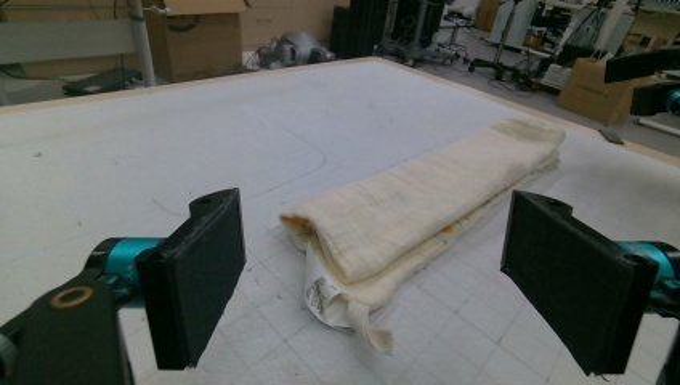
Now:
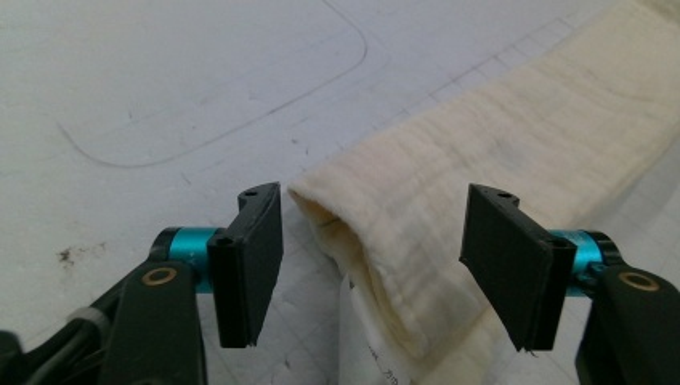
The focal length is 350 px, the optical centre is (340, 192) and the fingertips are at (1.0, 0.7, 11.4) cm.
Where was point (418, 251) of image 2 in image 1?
[347, 236]
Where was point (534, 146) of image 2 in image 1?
[417, 194]
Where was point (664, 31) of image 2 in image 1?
[506, 141]
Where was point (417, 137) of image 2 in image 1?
[349, 191]
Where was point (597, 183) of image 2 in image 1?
[449, 207]
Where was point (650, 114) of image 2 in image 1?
[482, 176]
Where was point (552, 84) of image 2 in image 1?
[430, 167]
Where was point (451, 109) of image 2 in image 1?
[370, 180]
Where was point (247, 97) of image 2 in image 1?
[255, 184]
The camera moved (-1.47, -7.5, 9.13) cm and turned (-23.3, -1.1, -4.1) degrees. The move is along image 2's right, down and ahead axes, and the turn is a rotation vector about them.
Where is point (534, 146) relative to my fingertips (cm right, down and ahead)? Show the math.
Same point in image 1: (417, 194)
Lens distortion: small
Corrected for the turn = (417, 194) rotated by (23.3, 1.1, 4.1) degrees = (436, 50)
Parallax in x = 436 - 534 = -98 px
Pixels from centre = 436 - 340 = 96 px
Depth = (focal length * move right - pixels from centre * move ahead) / parallax = (350 * (-1.47) - 96 * 9.13) / (-98) = (-514.5 - 876.48) / (-98) = -1390.98 / (-98) = 14.2 cm
Right of the camera = (x - centre x) * depth / focal length = (534 - 340) * 14.2 / 350 = 7.9 cm
Down from the camera = (y - centre y) * depth / focal length = (146 - 192) * 14.2 / 350 = -1.9 cm
Offset = (right, down, depth) - fingertips = (7.9, -1.9, 14.2) - (1.0, 0.7, 11.4) = (6.9, -2.6, 2.8) cm
Between the fingers? no
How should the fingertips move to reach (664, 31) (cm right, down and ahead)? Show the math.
Same point in image 1: (506, 141)
Lens distortion: small
Corrected for the turn = (506, 141) rotated by (23.3, 1.1, 4.1) degrees = (550, -9)
Parallax in x = 550 - 664 = -114 px
Pixels from centre = 550 - 340 = 210 px
Depth = (focal length * move right - pixels from centre * move ahead) / parallax = (350 * (-1.47) - 210 * 9.13) / (-114) = (-514.5 - 1917.3) / (-114) = -2431.8 / (-114) = 21.3 cm
Right of the camera ~ 19.9 cm
Down from the camera ~ -9.9 cm
Offset = (right, down, depth) - fingertips = (19.9, -9.9, 21.3) - (1.0, 0.7, 11.4) = (18.9, -10.6, 9.9) cm
Between the fingers? no
